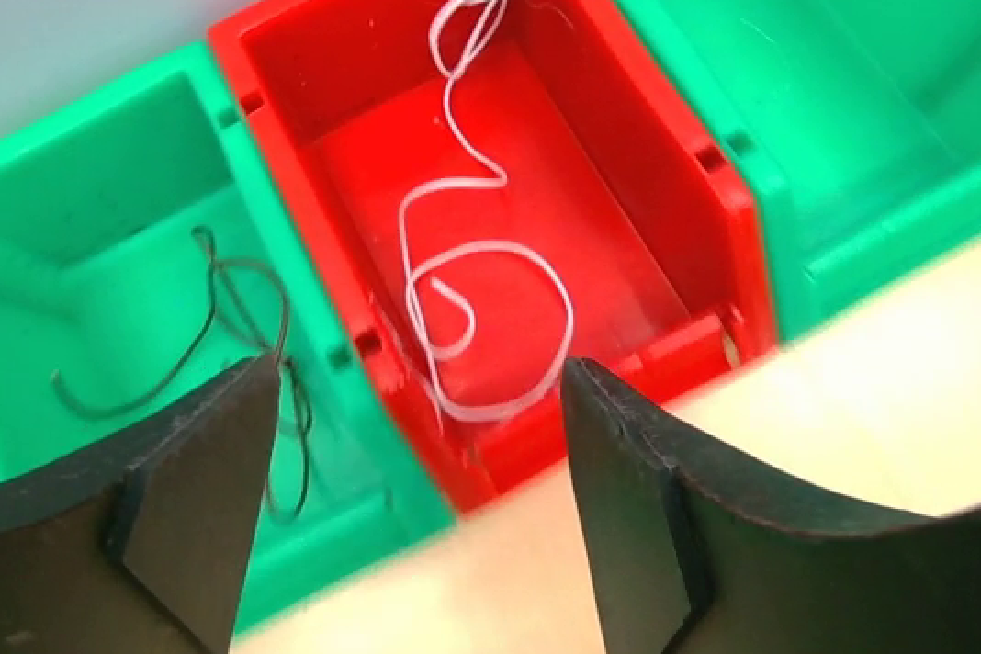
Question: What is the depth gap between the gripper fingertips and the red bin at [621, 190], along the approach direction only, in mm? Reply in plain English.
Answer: Looking down the gripper's axis, the fingertips are behind the red bin at [621, 190] by 120 millimeters.

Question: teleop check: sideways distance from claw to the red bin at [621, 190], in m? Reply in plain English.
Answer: Measured left/right from the fingertips, the red bin at [621, 190] sits 0.073 meters right.

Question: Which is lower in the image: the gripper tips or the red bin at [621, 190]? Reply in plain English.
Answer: The gripper tips are lower in the image.

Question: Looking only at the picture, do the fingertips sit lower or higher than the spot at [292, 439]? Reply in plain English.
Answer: The fingertips are higher in the picture.

